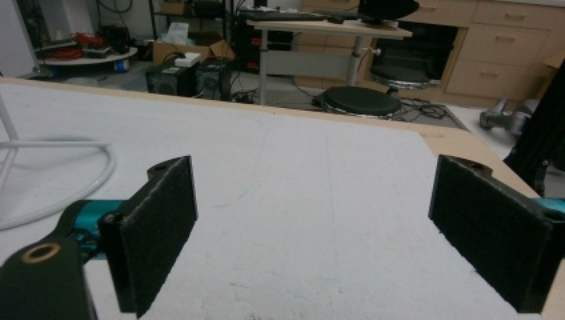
> distance from camera to point (304, 112)? No need to be exact.
~0.4 meters
> Can you tell how far point (517, 52) is from the camera? No need to be exact.
~2.4 meters
> Given point (404, 95) and point (216, 88), return the one closer to the camera.
point (216, 88)
